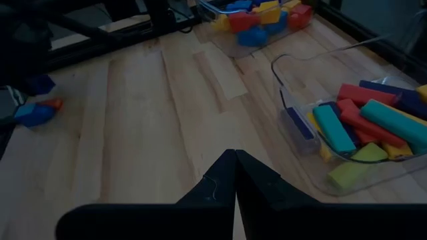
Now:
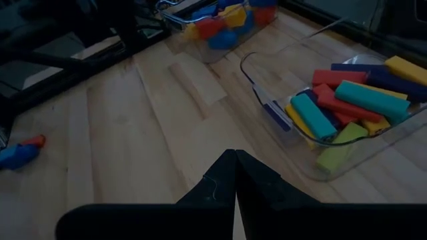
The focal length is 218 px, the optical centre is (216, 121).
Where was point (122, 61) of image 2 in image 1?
[148, 40]
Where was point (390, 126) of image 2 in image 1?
[413, 154]
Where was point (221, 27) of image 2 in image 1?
[253, 23]
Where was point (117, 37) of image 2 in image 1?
[147, 16]
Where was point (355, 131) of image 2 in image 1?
[375, 152]
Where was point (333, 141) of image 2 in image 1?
[350, 158]
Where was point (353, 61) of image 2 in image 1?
[384, 82]
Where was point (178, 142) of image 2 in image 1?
[192, 130]
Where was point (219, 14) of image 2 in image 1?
[254, 10]
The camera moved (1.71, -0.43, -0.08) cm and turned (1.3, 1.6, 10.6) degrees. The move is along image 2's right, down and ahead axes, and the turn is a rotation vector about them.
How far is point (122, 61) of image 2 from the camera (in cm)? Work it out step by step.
In image 1: (148, 40)
Lens distortion: small
With the camera's turn undone = (148, 40) rotated by (-1.3, -1.6, -10.6) degrees = (128, 59)
Parallax in x = 128 - 122 = 6 px, too small to triangulate
Depth ≈ 58.5 cm
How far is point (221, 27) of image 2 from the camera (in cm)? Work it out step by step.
In image 1: (253, 23)
Lens distortion: small
With the camera's turn undone = (253, 23) rotated by (-1.3, -1.6, -10.6) degrees = (229, 25)
Parallax in x = 229 - 221 = 8 px, too small to triangulate
Depth ≈ 46.2 cm
